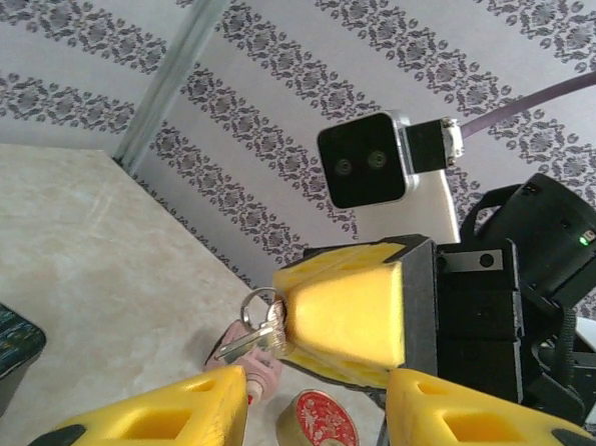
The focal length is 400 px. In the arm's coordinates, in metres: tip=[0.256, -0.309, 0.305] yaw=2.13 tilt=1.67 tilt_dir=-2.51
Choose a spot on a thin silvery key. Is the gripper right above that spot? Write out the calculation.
Thin silvery key: at (267, 337)
Spot straight below the gripper: below the picture
Offset right in the picture ≈ -0.012 m
Offset up in the picture ≈ 0.022 m
Picture right, in the arm's axes = (cos(yaw), sin(yaw)) = (cos(2.13), sin(2.13)) = (-0.531, 0.848)
Picture up, in the arm's axes = (-sin(yaw), cos(yaw)) = (-0.848, -0.531)
Move = offset right * picture right + offset up * picture up = -0.012 * (-0.531, 0.848) + 0.022 * (-0.848, -0.531) = (-0.012, -0.022) m
Target = tip + move = (0.256, -0.309) + (-0.012, -0.022) = (0.244, -0.331) m
Distance to move = sqrt((-0.012)^2 + (-0.022)^2) = 0.025 m
Lined up (within 0.02 m)? 0.025 >= 0.02, so no
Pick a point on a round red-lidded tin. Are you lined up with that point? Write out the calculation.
Round red-lidded tin: at (317, 435)
Spot straight below the gripper: below the picture
Offset right in the picture ≈ 0.173 m
Offset up in the picture ≈ 0.277 m
Picture right, in the arm's axes = (cos(yaw), sin(yaw)) = (cos(2.13), sin(2.13)) = (-0.531, 0.848)
Picture up, in the arm's axes = (-sin(yaw), cos(yaw)) = (-0.848, -0.531)
Move = offset right * picture right + offset up * picture up = 0.173 * (-0.531, 0.848) + 0.277 * (-0.848, -0.531) = (-0.327, 0.000) m
Target = tip + move = (0.256, -0.309) + (-0.327, 0.000) = (-0.071, -0.309) m
Distance to move = sqrt((-0.327)^2 + 0.000^2) = 0.327 m
Lined up (within 0.02 m)? 0.327 >= 0.02, so no
